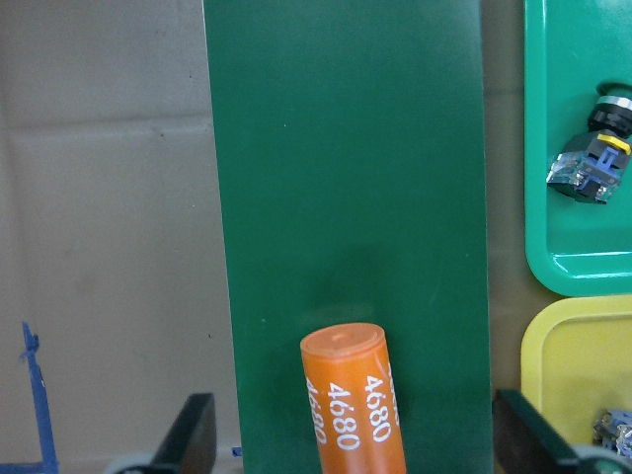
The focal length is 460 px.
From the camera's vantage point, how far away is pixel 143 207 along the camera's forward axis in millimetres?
324

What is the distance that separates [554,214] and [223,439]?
0.975ft

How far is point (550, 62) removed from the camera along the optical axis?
318mm

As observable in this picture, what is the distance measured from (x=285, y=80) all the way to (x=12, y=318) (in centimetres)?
26.7

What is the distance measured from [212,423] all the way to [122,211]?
223 mm

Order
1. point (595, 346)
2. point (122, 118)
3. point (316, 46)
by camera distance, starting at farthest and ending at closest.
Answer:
point (595, 346), point (122, 118), point (316, 46)

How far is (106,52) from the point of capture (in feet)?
1.02

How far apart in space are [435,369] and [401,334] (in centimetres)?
3.0

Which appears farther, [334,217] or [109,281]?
[109,281]

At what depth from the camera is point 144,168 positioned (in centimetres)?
32.1

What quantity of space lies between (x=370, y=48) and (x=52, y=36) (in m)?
0.22

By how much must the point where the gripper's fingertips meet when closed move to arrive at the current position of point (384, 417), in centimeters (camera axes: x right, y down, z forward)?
(1.9, 2.8, 6.0)

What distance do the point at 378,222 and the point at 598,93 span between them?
200mm

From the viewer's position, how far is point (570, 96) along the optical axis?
321mm

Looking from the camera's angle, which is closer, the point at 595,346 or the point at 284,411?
the point at 284,411

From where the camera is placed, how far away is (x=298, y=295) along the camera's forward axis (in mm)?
258

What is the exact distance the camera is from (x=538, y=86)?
296 mm

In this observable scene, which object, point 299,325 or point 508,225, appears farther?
point 508,225

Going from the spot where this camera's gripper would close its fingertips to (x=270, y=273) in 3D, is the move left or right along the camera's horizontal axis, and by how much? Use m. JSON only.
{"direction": "left", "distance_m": 0.040}

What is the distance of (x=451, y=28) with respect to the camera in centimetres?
24.4

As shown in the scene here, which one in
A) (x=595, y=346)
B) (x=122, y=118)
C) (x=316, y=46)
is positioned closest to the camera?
(x=316, y=46)

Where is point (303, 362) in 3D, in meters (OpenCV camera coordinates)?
(-0.009, 0.064, 0.225)

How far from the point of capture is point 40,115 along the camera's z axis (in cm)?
31.6

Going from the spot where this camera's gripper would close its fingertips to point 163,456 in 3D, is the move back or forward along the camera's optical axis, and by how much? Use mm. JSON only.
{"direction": "back", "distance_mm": 49}

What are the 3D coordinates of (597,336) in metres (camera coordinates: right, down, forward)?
(0.206, 0.076, 0.339)

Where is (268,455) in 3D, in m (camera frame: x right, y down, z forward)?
(-0.032, 0.130, 0.268)

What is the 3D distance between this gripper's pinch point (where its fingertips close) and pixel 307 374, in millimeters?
66
